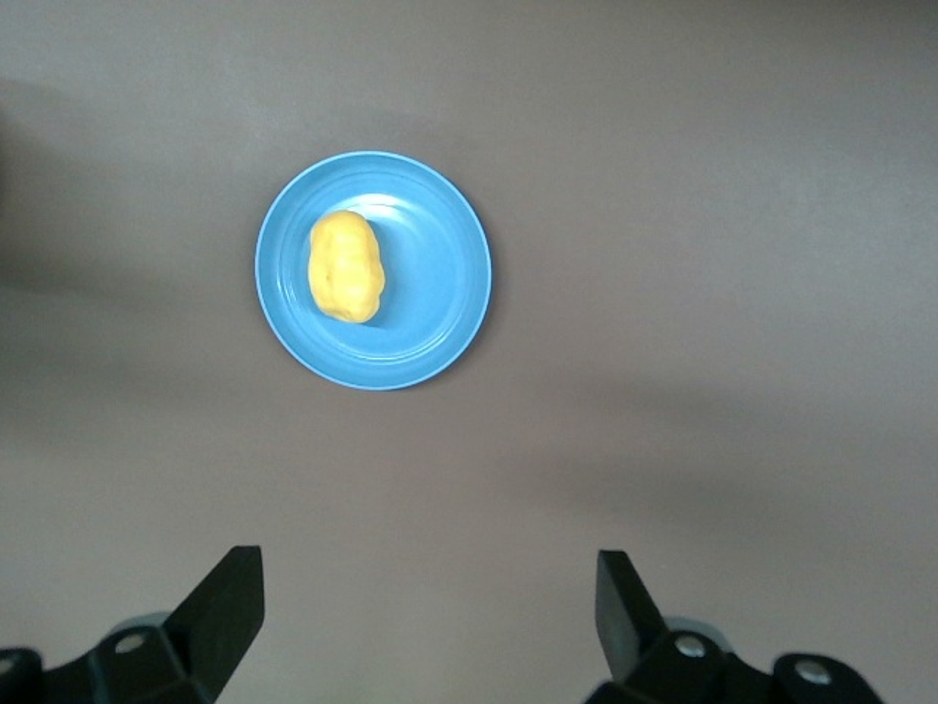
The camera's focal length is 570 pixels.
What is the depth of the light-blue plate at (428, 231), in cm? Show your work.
Actual span ≈ 19.9 cm
Opposite edges: (373, 151), (373, 389)
Span in pixels = 389 − 151 = 238 px
Depth = focal length × actual span ÷ span in pixels = 570 × 19.9 ÷ 238 = 47.7 cm
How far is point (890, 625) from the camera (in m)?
0.550
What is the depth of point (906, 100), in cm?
45.5
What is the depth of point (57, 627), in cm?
58.1
